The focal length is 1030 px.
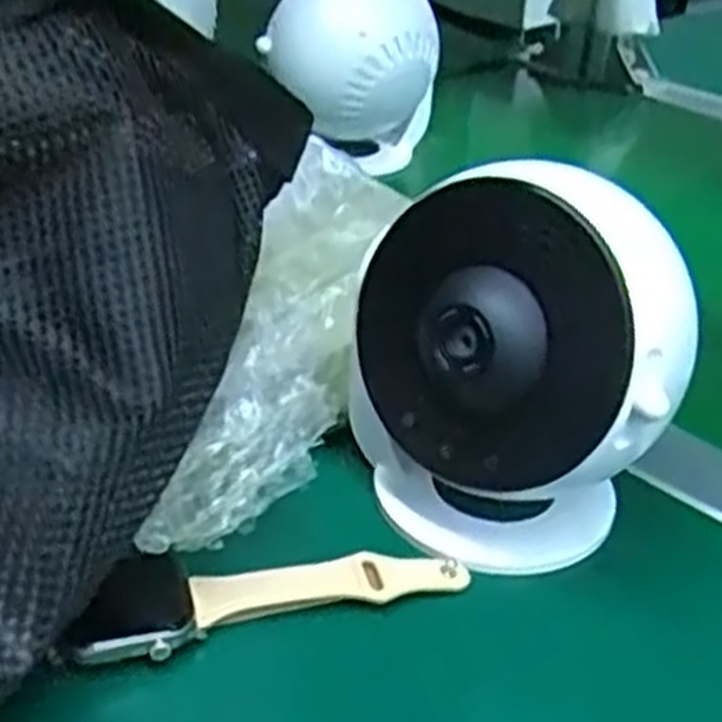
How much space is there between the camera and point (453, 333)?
31.9 centimetres

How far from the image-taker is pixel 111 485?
0.273 meters

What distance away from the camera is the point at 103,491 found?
271mm

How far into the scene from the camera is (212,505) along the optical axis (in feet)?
1.021

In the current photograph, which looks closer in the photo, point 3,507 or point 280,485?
point 3,507

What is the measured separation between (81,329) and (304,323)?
0.313 feet

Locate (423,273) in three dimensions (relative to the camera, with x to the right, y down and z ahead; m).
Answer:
(0.020, -0.028, 0.334)

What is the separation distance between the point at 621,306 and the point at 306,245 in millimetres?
165

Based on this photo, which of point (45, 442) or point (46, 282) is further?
point (46, 282)

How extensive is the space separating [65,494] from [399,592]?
118mm

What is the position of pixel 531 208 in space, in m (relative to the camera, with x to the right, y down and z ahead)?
(0.051, -0.046, 0.312)

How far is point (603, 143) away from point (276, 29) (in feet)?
1.303

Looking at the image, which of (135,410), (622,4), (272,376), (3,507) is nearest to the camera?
(3,507)

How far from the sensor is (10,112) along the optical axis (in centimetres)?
29.2

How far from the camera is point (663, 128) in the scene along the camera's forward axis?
35.17 inches

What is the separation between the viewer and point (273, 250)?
0.424 meters

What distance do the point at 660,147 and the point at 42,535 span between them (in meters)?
0.769

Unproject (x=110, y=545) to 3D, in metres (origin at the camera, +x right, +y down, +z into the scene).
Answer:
(-0.068, 0.050, 0.276)

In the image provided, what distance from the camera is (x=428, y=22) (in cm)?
64.4

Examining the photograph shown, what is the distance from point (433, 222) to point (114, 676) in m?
0.169

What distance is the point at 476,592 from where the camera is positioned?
1.107 ft

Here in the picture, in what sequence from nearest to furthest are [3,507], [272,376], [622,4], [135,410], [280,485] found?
[3,507] → [135,410] → [280,485] → [272,376] → [622,4]

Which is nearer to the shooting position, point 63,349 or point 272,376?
point 63,349
